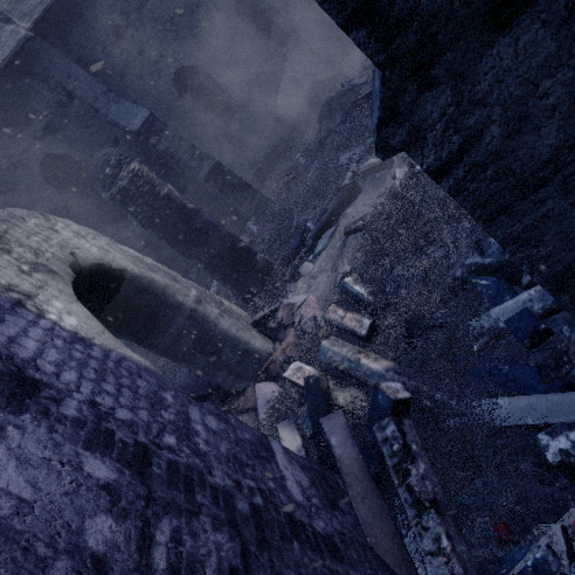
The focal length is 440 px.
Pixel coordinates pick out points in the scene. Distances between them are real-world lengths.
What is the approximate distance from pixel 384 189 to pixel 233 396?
391 centimetres

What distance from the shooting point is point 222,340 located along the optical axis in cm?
633

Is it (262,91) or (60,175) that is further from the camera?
(262,91)

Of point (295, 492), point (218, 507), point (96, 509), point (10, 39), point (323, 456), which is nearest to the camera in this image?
point (96, 509)

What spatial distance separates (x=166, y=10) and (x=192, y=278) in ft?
24.2

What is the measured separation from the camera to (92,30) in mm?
10908

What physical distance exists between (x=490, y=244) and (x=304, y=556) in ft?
9.75

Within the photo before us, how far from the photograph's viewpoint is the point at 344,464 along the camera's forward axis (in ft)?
11.2

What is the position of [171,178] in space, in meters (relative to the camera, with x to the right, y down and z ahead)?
(-3.14, -3.01, 11.79)

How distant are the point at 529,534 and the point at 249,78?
12.6m

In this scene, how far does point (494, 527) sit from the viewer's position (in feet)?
9.00

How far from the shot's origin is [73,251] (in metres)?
4.67

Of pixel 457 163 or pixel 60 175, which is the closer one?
pixel 457 163

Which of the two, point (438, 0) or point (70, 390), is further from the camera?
point (70, 390)

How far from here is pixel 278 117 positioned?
12785 mm

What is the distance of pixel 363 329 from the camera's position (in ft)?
14.8

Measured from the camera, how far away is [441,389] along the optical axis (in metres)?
3.51

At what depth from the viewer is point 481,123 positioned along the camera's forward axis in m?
1.74

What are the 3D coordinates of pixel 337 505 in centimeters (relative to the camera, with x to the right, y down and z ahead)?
(36, 153, 327)

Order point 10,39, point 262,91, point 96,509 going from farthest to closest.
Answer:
point 262,91 > point 10,39 > point 96,509

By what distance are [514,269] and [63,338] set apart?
3.37m

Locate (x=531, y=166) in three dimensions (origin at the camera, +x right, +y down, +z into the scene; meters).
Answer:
(1.07, -0.53, 1.83)

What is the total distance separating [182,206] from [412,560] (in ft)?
21.0
